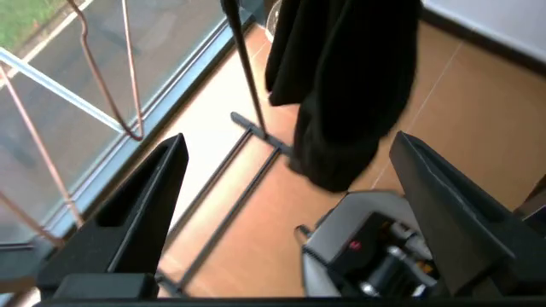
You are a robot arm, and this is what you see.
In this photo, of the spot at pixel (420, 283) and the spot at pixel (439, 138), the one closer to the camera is the spot at pixel (420, 283).
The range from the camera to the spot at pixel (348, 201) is 0.914 metres.
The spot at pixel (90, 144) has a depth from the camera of 1.109 metres.
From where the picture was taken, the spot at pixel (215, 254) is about 1.110 metres away.
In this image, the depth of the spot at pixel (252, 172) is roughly 1.199 metres.
